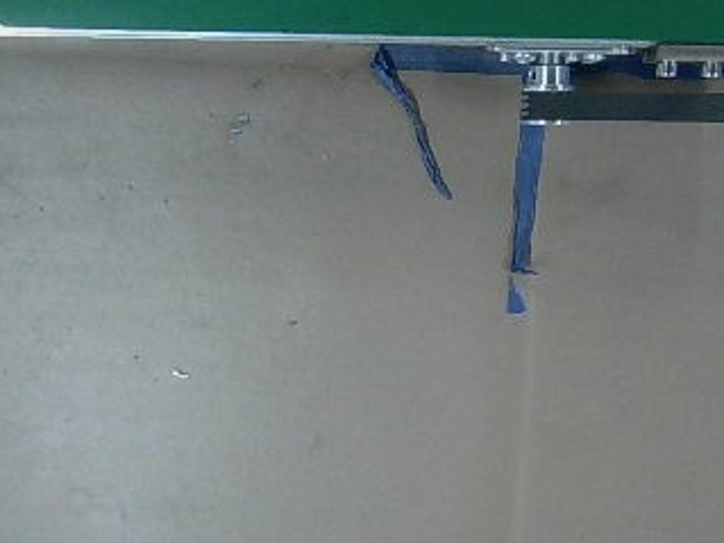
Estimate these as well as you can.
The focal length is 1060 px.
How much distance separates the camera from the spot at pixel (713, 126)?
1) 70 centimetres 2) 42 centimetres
2
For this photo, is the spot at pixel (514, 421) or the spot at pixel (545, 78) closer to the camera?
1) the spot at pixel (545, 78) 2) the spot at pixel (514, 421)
1
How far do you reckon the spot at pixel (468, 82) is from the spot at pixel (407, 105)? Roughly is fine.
3 centimetres
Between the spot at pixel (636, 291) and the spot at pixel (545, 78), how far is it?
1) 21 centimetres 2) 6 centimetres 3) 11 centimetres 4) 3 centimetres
3
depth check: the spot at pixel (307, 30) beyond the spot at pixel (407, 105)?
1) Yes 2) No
2
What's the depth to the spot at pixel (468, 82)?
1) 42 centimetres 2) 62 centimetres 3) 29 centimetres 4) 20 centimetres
1
